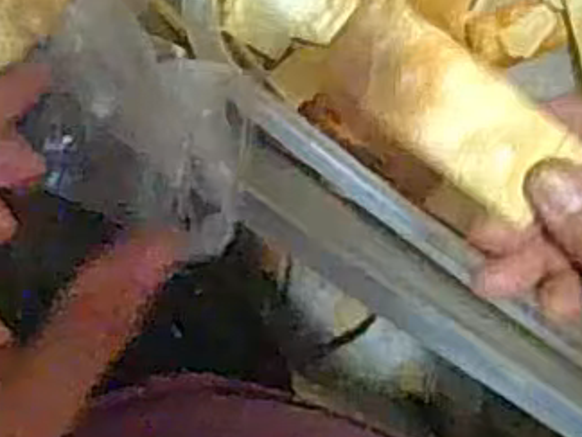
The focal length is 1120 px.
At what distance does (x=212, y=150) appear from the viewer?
1.285ft

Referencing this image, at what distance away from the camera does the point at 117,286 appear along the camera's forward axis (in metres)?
0.315

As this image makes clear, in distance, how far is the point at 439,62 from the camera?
0.342m

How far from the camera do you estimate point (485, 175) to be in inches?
13.97

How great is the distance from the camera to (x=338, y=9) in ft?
1.968

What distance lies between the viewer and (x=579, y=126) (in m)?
0.356

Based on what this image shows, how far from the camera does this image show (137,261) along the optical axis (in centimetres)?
31.7

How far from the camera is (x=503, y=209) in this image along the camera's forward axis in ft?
1.173

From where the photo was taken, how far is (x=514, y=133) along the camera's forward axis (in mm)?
353
